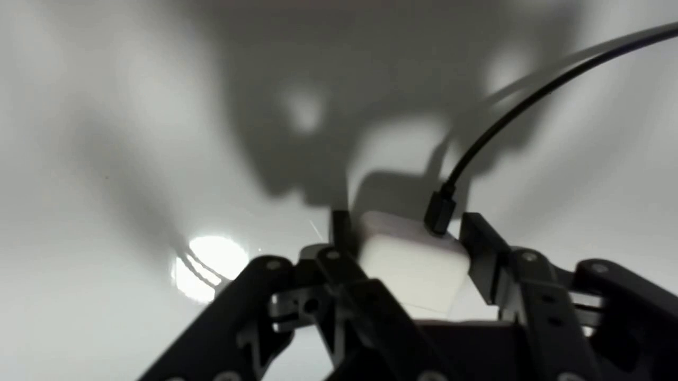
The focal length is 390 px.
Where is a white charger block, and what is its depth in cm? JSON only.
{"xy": [417, 261], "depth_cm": 15.1}
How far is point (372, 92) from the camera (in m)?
0.157
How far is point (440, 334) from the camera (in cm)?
9.1
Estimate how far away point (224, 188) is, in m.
0.160
